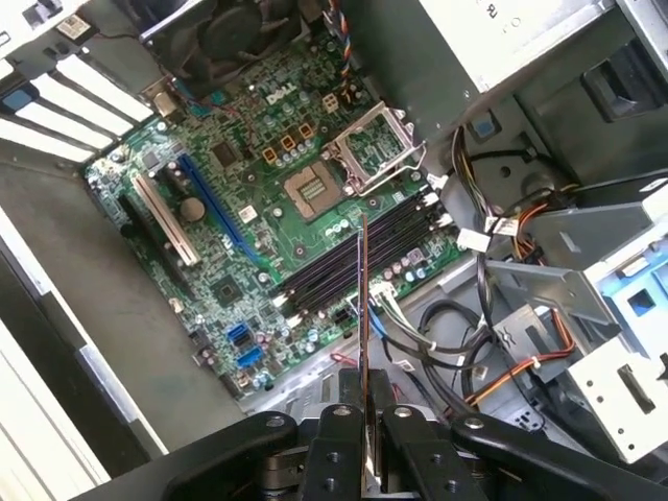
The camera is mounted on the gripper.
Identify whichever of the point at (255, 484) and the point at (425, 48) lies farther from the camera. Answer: point at (425, 48)
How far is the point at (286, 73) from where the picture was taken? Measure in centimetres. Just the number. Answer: 35.1
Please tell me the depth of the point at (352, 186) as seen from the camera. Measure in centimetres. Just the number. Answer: 34.9
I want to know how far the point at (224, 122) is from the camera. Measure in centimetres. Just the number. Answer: 35.1
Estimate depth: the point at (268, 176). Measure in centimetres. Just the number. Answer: 35.3
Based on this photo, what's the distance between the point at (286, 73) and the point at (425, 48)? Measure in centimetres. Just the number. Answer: 15.2
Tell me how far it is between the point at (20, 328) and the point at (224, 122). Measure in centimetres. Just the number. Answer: 22.0
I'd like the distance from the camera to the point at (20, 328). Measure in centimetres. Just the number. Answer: 20.0
